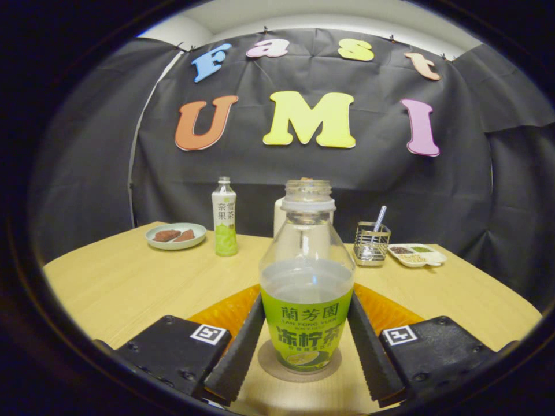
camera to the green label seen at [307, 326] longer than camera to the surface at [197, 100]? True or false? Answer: false
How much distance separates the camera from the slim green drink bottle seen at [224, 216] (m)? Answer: 0.446
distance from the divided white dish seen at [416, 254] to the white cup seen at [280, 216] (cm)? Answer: 39.5
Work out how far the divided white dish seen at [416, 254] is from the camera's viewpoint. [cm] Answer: 39.4
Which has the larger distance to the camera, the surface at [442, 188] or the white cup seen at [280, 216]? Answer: surface at [442, 188]
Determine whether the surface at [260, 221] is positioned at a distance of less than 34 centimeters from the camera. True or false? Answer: false
